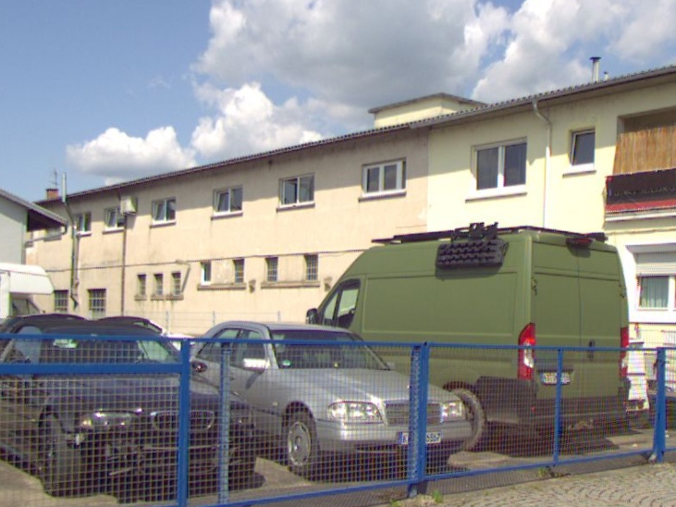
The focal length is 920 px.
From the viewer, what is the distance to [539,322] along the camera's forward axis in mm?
10261

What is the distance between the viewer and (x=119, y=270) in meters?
40.7

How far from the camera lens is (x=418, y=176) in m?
27.4

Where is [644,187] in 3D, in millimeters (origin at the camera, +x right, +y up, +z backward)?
(7053, 1431, -21532)

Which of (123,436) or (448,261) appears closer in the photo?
(123,436)

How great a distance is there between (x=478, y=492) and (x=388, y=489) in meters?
0.81

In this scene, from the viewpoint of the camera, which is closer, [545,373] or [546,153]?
[545,373]

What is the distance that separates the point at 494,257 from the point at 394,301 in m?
1.73

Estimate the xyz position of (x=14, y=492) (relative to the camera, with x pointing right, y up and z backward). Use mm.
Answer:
(-2556, -1817, -7078)

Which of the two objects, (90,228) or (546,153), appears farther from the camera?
(90,228)

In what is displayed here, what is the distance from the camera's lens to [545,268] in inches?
410

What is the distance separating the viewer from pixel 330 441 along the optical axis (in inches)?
324

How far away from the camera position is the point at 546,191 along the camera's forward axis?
78.2 ft

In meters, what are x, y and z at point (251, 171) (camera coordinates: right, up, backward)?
(-3.13, 2.81, -33.69)

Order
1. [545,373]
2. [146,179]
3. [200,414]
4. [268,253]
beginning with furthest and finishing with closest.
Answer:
[146,179], [268,253], [545,373], [200,414]

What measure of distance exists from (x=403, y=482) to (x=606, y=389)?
3004 millimetres

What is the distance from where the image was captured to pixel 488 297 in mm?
10582

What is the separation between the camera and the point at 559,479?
28.4 feet

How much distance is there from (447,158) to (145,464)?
20.5 meters

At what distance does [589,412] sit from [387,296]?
11.2 feet

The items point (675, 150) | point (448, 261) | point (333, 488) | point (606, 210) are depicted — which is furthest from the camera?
point (606, 210)

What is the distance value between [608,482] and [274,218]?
24.5m

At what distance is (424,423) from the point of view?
7.59m
